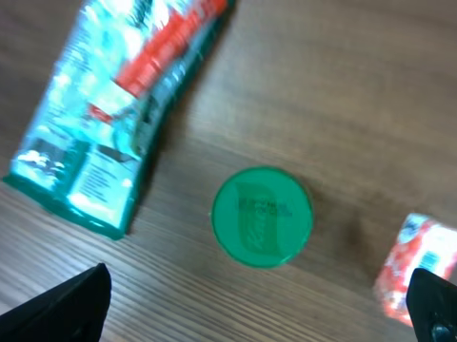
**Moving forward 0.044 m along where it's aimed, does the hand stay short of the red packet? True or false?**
true

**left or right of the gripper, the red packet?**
From what I can see, right.

